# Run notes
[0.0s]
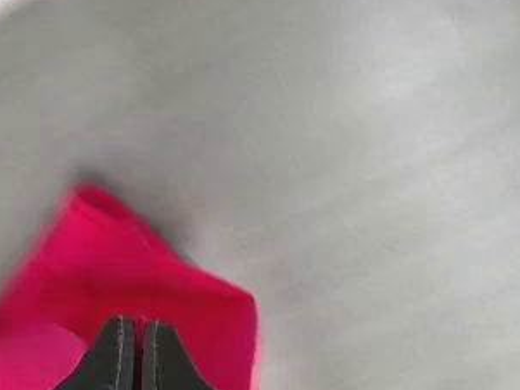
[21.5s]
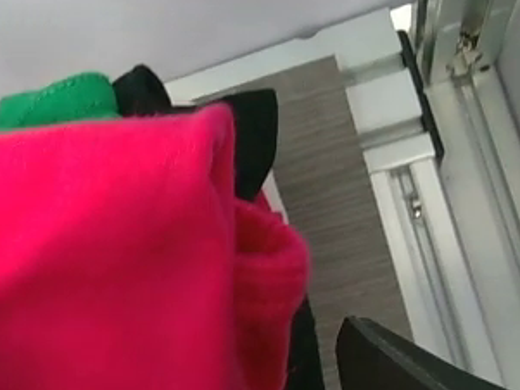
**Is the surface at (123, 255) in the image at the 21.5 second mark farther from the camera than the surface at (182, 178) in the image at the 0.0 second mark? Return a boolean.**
False

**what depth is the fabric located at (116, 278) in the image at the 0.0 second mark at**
About 27.2 centimetres

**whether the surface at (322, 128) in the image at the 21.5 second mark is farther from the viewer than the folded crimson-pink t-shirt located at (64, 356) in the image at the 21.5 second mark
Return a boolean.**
True

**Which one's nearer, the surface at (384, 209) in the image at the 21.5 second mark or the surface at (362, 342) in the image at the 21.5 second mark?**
The surface at (362, 342) in the image at the 21.5 second mark

